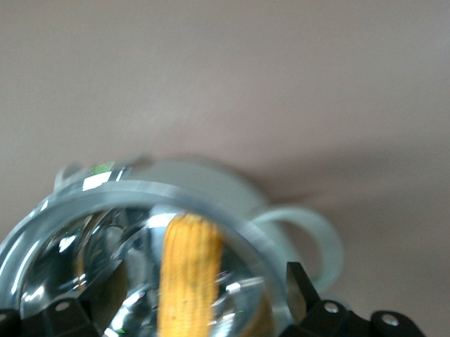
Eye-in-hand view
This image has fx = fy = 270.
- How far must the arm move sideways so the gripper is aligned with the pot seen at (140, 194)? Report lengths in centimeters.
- From here, 5.1 centimeters left.
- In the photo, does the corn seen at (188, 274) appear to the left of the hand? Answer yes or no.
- yes
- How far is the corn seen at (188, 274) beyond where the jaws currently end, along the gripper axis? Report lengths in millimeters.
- Roughly 35 millimeters ahead of the tips.
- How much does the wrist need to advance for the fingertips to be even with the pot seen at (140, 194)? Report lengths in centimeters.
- 3.7 centimeters from the fingertips.
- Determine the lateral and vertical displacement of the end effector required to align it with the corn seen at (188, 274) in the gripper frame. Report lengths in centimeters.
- Move the gripper 1.7 centimeters left and 2.2 centimeters down.
